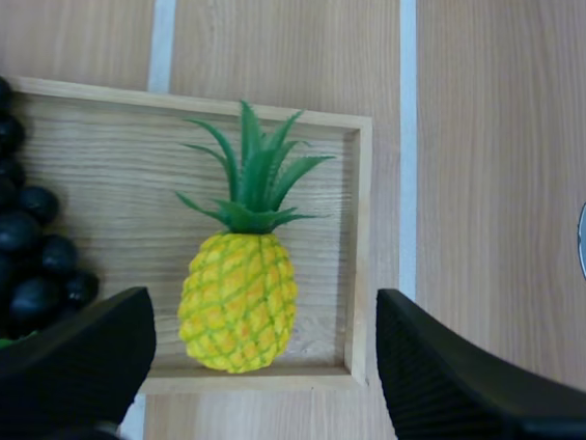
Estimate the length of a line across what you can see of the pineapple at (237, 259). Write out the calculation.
Real size: about 11.3 cm
Edge pixels: (217, 368), (261, 131)
Apparent size = sqrt((261 - 217)^2 + (368 - 131)^2) = 241 px
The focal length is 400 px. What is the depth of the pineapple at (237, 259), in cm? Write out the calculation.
Distance from the camera = focal length * real size / apparent size = 400 * 11.3 / 241 = 18.8 cm
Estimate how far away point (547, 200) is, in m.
0.294
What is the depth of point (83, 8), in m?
0.243
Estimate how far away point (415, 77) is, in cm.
28.3
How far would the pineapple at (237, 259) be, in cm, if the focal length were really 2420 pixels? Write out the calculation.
Distance from the camera = focal length * real size / apparent size = 2420 * 11.3 / 241 = 113.5 cm
